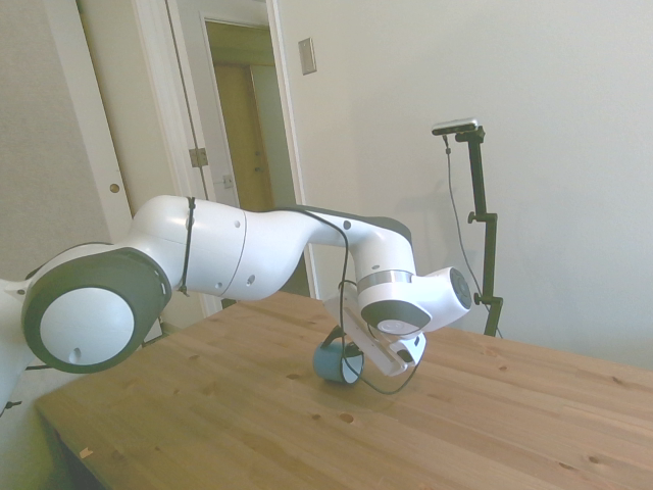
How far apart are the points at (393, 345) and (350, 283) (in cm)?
12.9
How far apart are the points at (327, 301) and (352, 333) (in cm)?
7.8
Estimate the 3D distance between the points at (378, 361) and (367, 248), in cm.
26.3
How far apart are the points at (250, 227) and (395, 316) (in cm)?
24.7
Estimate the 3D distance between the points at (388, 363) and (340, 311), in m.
0.133
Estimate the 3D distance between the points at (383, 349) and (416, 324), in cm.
18.0
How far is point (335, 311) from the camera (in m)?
0.747
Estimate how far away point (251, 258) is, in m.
0.434
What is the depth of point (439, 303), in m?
0.583
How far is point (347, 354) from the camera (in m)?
0.801
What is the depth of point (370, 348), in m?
0.749
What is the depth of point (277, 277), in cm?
45.6
